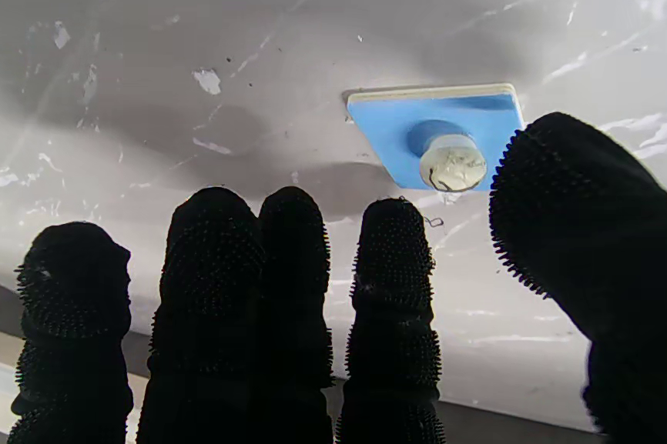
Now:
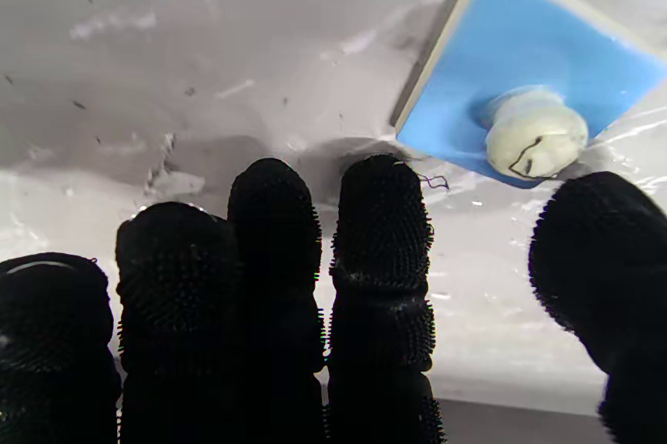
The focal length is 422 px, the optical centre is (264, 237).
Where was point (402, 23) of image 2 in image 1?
moved
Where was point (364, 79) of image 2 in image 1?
moved
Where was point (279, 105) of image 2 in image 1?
moved
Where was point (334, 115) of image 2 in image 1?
moved
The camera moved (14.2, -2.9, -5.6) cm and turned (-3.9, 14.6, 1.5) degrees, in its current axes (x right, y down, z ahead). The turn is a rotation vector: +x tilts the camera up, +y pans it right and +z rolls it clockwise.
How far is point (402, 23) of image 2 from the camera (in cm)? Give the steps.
Match in image 1: it moved, so can't triangulate
Depth: about 6.2 cm
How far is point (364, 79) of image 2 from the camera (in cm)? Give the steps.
Match in image 1: it moved, so can't triangulate
Depth: about 7.2 cm
